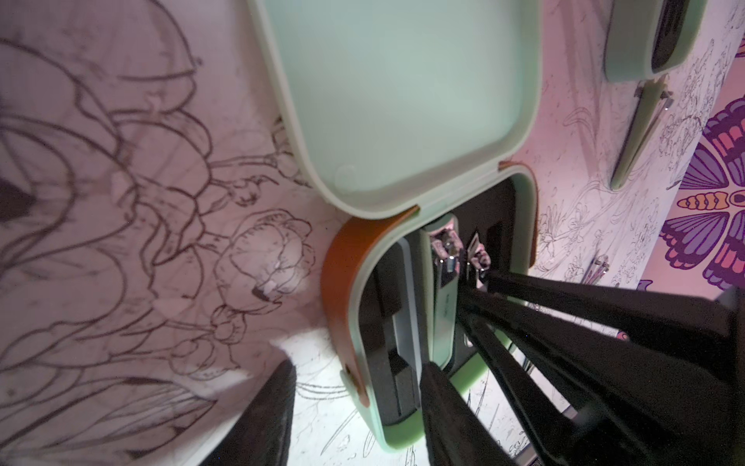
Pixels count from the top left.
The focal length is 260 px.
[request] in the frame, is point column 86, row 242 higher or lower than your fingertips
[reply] Point column 86, row 242 is higher in the frame.
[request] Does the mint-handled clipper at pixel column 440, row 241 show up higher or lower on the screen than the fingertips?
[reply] The mint-handled clipper at pixel column 440, row 241 is higher in the camera image.
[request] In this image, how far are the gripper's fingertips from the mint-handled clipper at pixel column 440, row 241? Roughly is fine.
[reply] The gap is 2 in.
